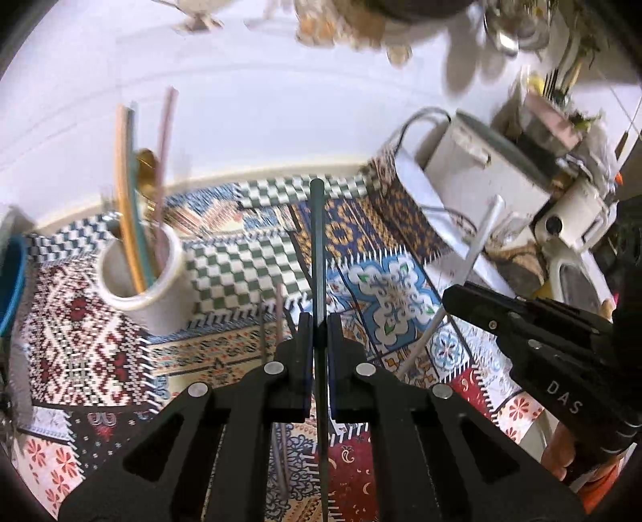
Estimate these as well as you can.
**Going by depth from the camera, is the spot at pixel (163, 258) the nearer one relative to the spot at pixel (456, 217)? Answer in JSON.**
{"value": true}

**Please identify which of the white cup at (141, 297) and the spot at pixel (224, 231) is nearest the camera. Answer in JSON.**
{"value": "white cup at (141, 297)"}

**In this picture, how far from the camera is the dark green chopstick at (317, 241) in metres? No need to be exact. Answer in JSON.**
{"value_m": 0.12}

**How far away does the spot at pixel (252, 274) sit from the point where this was shot in metres? No need to be exact. Answer in JSON.**
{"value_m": 0.29}

**Estimate the camera's range to the spot at pixel (450, 294). Report lengths in metres. No need to be exact. Answer in JSON.**
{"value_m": 0.14}

**Tell me the distance from the viewpoint to the spot at pixel (476, 177). Report lengths in metres. No need to be exact. Answer in JSON.**
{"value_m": 0.32}

